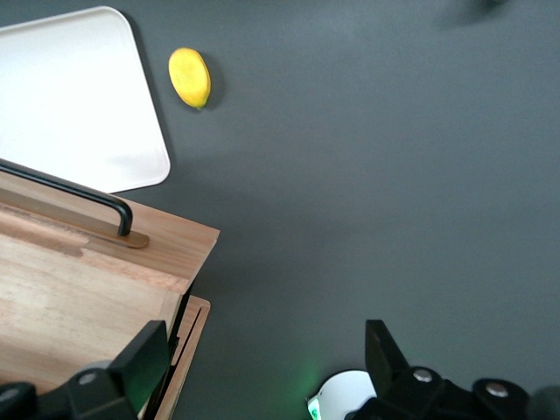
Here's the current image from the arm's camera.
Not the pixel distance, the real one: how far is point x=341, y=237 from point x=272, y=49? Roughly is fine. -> 33cm
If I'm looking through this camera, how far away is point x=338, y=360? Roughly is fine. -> 69cm
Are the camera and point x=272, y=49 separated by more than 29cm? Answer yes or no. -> Yes
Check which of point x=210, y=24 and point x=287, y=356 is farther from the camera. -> Point x=287, y=356
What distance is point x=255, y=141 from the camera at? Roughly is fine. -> 55cm
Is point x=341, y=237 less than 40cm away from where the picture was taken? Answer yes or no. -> No
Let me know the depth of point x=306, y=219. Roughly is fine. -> 60cm
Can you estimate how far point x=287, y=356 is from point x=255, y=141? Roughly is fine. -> 43cm
